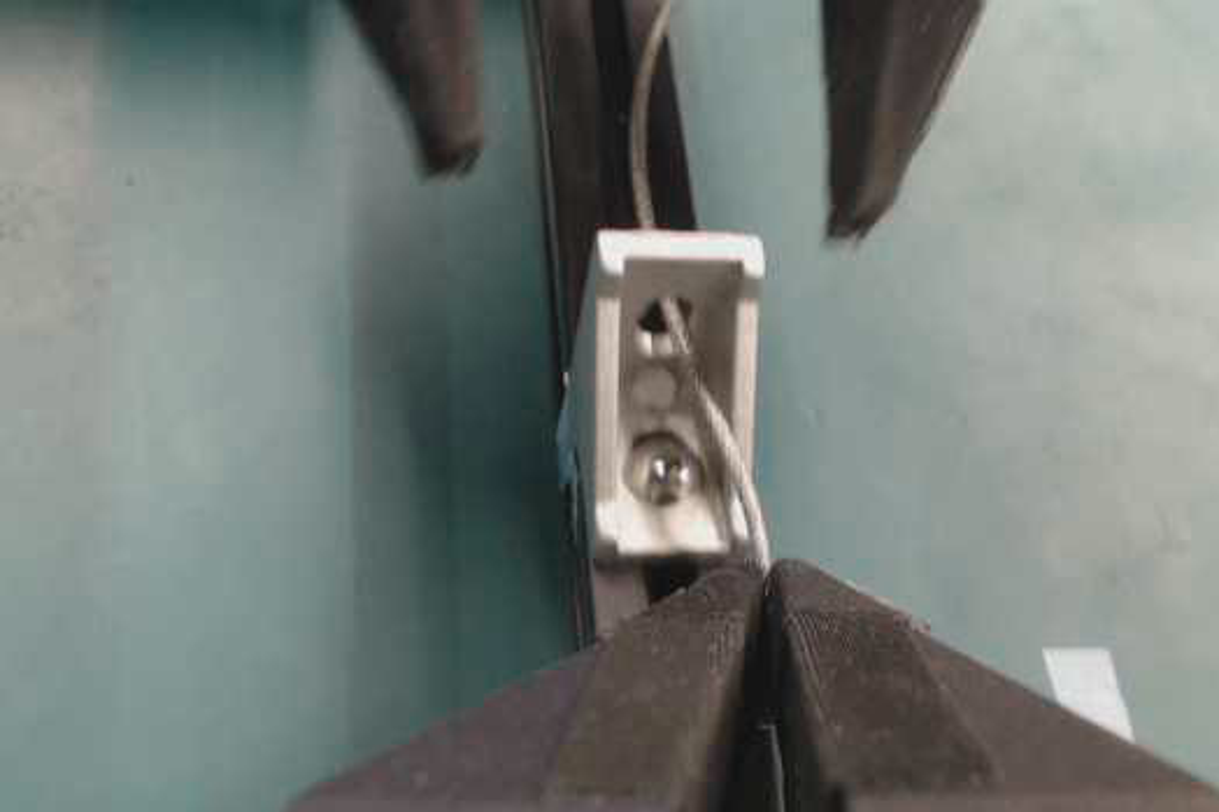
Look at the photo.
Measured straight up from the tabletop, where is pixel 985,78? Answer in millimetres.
About 0 millimeters
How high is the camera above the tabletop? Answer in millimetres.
About 184 millimeters
